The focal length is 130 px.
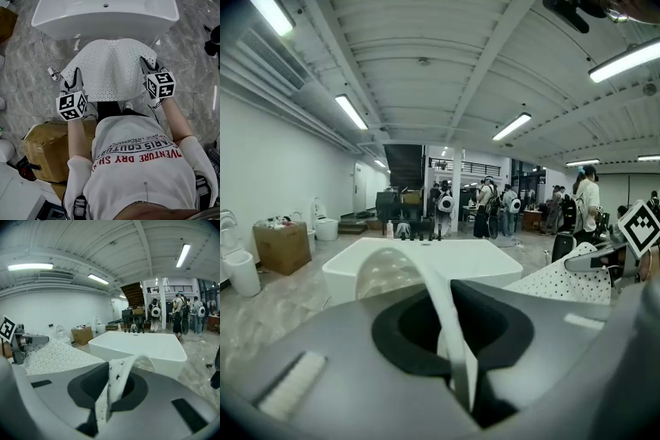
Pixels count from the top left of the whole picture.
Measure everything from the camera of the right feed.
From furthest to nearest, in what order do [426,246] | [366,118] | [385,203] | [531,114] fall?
1. [385,203]
2. [366,118]
3. [531,114]
4. [426,246]

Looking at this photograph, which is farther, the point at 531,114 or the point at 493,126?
the point at 493,126

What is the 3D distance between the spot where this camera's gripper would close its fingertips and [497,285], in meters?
0.962

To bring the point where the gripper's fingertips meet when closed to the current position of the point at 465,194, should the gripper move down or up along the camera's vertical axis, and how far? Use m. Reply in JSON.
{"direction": "up", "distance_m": 0.958}

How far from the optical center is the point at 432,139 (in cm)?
377.0

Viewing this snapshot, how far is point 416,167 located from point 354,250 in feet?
14.461

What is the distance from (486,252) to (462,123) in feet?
10.887

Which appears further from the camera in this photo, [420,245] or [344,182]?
[344,182]

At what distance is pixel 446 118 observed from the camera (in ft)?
8.891

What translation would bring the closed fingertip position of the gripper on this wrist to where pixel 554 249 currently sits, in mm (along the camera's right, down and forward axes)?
(1453, 341, 1183)

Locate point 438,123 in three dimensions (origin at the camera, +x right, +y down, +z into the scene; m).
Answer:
(-0.093, -2.536, 2.931)

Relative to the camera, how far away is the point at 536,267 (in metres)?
1.924

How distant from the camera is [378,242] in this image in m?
1.317

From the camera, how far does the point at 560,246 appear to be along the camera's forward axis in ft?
3.890

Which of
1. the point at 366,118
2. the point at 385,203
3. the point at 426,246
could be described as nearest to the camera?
the point at 426,246

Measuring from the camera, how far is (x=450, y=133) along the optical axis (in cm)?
319.0

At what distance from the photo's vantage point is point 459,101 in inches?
77.95

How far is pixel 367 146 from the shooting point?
12.780 feet

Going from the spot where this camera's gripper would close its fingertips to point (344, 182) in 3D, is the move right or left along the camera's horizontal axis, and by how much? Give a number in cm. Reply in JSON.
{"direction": "left", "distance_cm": 343.2}

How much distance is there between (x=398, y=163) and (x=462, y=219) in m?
3.216

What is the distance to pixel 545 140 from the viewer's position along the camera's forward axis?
9.060ft

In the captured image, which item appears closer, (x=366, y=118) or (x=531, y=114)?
(x=531, y=114)

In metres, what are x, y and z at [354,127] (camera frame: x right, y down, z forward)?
(-2.394, -2.512, 2.782)

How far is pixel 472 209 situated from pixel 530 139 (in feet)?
9.329

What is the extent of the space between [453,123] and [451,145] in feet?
4.142

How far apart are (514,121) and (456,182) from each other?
7.869ft

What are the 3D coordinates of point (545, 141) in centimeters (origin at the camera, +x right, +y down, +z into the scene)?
(313.1, -239.3, 281.7)
